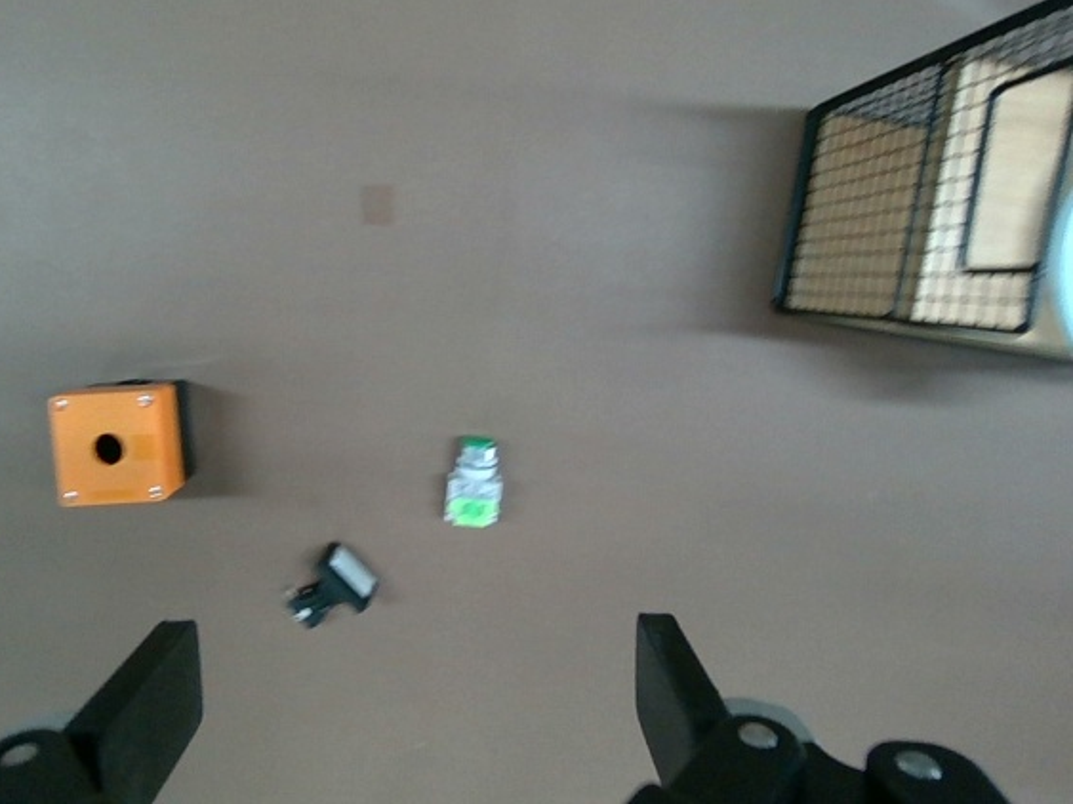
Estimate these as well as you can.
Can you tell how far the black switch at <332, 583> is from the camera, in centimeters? 54.6 cm
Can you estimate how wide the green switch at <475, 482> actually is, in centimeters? 4.1 cm
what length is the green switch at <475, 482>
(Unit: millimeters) 66 mm
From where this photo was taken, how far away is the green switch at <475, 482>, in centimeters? 54.9 cm
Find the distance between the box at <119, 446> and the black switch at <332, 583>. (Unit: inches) 7.1 in
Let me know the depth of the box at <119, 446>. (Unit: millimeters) 503 mm
